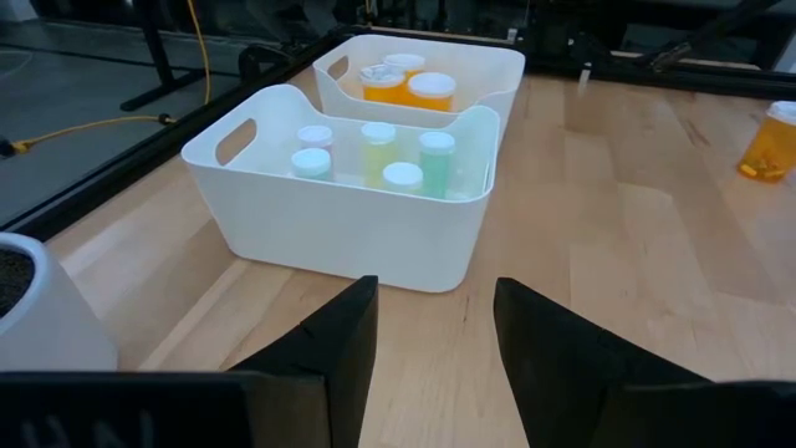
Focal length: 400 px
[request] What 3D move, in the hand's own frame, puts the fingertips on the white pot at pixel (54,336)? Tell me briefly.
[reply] About 16.0 cm left, 4.7 cm down and 4.8 cm forward.
